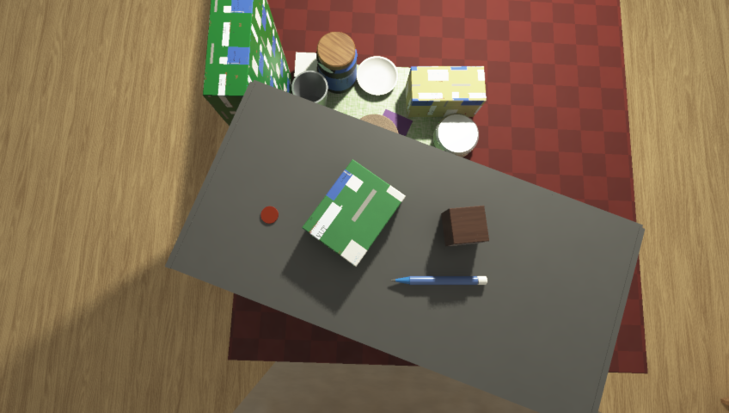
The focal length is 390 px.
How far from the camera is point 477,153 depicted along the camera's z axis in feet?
2.60

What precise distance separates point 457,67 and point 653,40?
1287mm

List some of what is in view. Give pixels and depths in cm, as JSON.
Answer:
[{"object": "pen", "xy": [443, 280], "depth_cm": 41.0}, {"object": "coin", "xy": [269, 214], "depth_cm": 42.2}, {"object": "box", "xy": [353, 212], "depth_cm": 39.9}]

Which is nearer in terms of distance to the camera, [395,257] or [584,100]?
[395,257]

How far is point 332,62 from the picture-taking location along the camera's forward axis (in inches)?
27.43

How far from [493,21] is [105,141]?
1329mm

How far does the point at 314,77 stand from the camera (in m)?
0.73

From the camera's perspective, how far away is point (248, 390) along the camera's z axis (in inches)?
49.98

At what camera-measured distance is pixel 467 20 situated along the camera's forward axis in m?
0.84

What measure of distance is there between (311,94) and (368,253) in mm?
473

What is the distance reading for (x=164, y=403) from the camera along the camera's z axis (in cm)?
125.6

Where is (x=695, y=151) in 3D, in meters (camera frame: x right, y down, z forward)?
(1.227, -0.206, 1.447)

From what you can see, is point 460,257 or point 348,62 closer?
point 460,257

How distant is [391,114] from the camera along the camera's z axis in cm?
79.2

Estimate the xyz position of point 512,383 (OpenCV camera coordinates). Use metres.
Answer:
(0.154, 0.183, 0.404)

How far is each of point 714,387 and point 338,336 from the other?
4.629 ft

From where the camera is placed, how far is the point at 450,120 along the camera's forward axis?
2.503 feet

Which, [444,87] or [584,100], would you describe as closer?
[444,87]
